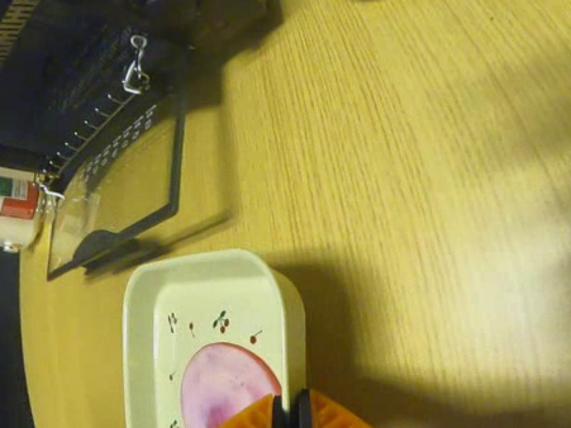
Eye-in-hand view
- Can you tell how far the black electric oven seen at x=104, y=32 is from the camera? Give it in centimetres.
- roughly 35.4 cm
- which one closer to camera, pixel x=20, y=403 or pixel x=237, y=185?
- pixel x=237, y=185
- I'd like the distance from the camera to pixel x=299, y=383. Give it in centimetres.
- roughly 13.7 cm
